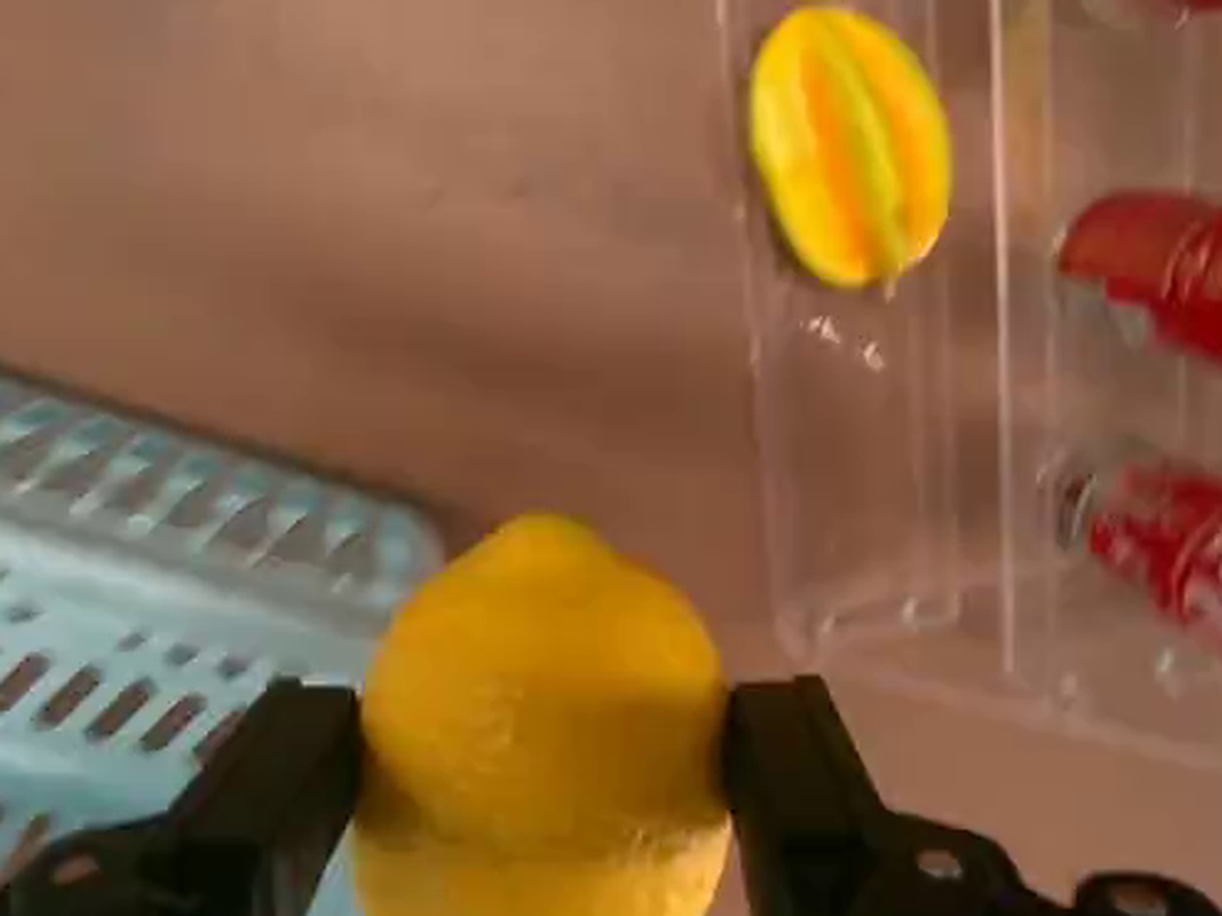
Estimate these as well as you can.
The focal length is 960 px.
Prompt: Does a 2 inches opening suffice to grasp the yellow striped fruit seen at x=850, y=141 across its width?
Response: No

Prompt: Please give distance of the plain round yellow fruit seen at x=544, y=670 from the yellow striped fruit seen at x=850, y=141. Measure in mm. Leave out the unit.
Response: 262

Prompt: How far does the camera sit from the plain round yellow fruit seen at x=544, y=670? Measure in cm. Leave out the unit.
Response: 12.7

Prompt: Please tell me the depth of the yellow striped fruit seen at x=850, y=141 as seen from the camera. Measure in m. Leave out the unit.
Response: 0.336

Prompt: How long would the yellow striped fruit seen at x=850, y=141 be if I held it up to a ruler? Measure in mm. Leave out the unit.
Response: 102

